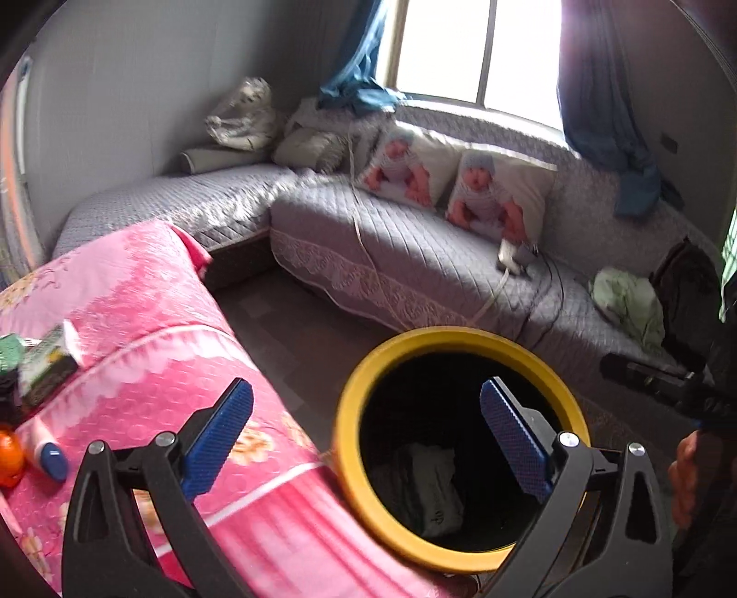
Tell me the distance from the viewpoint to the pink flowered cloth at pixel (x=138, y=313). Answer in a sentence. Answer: Its depth is about 23.1 cm.
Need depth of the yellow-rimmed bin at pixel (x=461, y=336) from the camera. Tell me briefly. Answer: About 32.5 cm from the camera.
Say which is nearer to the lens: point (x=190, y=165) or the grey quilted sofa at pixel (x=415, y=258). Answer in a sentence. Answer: The grey quilted sofa at pixel (x=415, y=258) is nearer the lens.
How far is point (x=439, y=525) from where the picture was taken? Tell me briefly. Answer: Close to 29.2 cm.
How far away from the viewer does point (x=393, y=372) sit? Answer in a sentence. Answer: It's 29.2 cm away.
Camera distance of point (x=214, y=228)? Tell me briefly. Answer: Maybe 89.7 cm.
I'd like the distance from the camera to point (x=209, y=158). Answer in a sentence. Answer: The depth is 131.8 cm.
